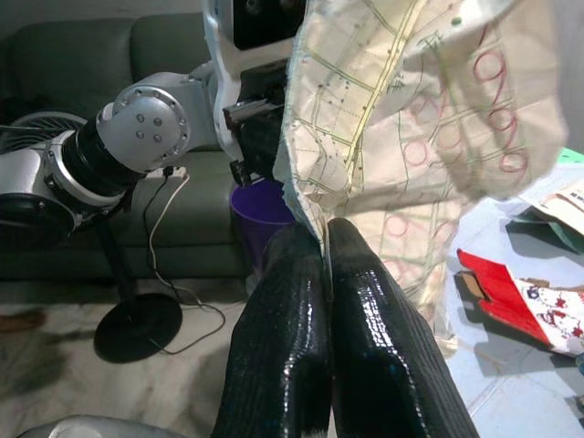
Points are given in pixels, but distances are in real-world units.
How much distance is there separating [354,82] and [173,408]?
1.032m

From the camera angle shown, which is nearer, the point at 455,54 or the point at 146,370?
the point at 455,54

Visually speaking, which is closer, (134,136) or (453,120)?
(453,120)

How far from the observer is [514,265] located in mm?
390

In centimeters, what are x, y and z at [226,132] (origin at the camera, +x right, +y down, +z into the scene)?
(-3.4, -4.3, 19.1)

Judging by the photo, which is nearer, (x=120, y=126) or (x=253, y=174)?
(x=253, y=174)

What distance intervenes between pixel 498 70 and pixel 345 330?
0.101 metres

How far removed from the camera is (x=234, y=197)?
34.27 inches

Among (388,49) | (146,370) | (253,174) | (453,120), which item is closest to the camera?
(388,49)

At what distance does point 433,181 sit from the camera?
130 millimetres

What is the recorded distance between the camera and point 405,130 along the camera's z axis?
0.122 meters

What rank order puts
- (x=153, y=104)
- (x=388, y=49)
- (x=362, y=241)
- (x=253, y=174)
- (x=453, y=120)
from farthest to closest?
(x=153, y=104), (x=253, y=174), (x=453, y=120), (x=388, y=49), (x=362, y=241)

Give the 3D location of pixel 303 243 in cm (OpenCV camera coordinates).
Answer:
(0.2, 0.6, 7.9)

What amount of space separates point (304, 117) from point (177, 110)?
0.182 meters

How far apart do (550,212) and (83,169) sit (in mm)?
488

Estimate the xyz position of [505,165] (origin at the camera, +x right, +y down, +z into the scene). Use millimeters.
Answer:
(77, -18, 132)

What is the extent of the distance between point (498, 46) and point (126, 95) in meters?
0.227

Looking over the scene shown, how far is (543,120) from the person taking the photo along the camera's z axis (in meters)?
0.123

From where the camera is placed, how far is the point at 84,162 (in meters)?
0.274

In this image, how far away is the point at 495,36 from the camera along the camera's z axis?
0.357ft

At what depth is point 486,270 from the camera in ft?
1.207

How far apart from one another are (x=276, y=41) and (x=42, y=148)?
0.741 feet

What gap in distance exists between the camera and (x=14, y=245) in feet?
0.983
